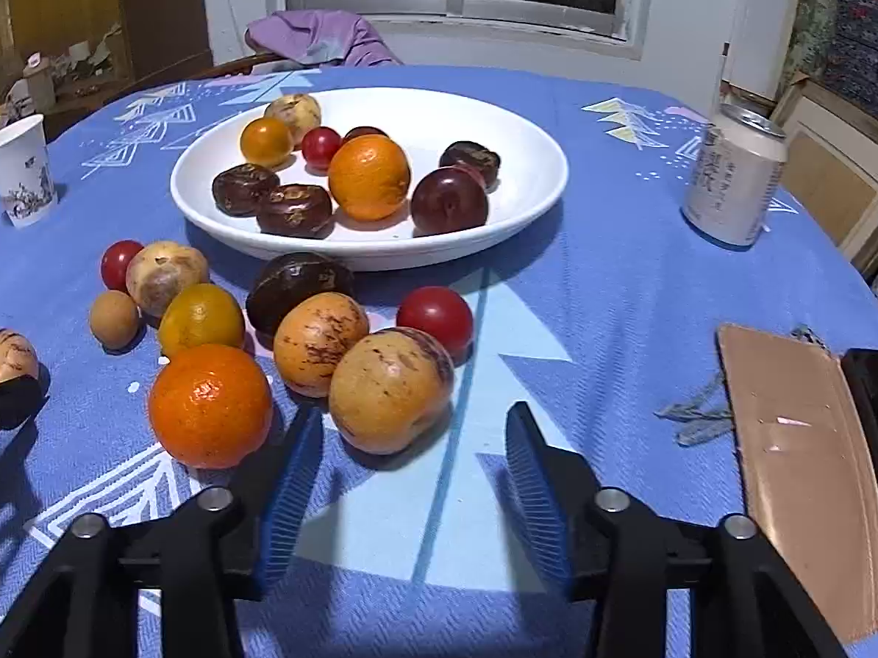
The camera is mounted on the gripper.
[request] Packing a shelf left to right in the order shown in the photo, does the drink can at (742, 154) go in after or before the speckled fruit at (395, 382)?
[reply] After.
[request] If a scanner bar swept this photo starting at its right side, which would it pass over later, the drink can at (742, 154) or the red tomato at (435, 309)?
[reply] The red tomato.
[request] If the arm drove the camera straight at either of the drink can at (742, 154) or the speckled fruit at (395, 382) at the same speed, which would leave more time to stop before impact?
[reply] The drink can.
[request] When handing tools across in bottom-to-top image order, which of the speckled fruit at (395, 382) or the drink can at (742, 154) passes over first?
[reply] The speckled fruit.
